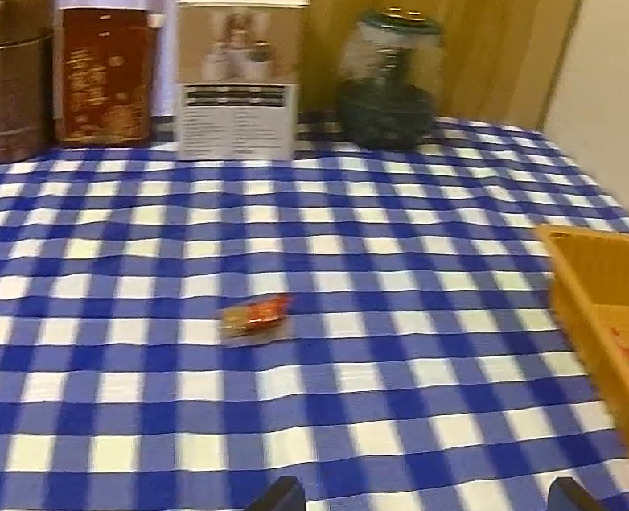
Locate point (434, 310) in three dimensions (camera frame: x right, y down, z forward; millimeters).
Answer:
(96, 43, 473)

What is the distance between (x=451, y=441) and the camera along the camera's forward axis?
1.173ft

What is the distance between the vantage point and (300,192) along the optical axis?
616mm

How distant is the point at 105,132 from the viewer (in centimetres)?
65.8

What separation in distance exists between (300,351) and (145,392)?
0.11 metres

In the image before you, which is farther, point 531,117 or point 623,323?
point 531,117

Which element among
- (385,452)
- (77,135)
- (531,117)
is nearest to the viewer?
(385,452)

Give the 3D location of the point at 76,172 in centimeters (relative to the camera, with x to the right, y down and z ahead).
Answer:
(-26.1, -9.5, 61.5)

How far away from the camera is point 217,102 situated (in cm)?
62.9

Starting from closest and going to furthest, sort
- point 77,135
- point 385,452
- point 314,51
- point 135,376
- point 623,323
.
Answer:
point 385,452 < point 135,376 < point 623,323 < point 77,135 < point 314,51

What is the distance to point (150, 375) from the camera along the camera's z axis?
0.39 metres

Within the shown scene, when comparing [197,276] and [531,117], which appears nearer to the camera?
[197,276]

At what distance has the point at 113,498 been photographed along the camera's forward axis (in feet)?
1.00

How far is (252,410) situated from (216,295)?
0.396 feet

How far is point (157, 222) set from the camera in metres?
0.55

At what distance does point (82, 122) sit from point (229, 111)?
176mm

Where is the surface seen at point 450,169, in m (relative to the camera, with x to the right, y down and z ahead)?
(0.160, -0.105, 0.703)

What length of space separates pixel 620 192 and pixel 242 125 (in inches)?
18.49

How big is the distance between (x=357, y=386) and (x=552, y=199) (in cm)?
40.5

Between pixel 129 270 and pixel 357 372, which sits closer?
pixel 357 372

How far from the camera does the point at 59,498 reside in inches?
11.74

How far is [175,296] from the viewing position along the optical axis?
18.15 inches

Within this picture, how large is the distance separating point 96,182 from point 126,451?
1.144 feet
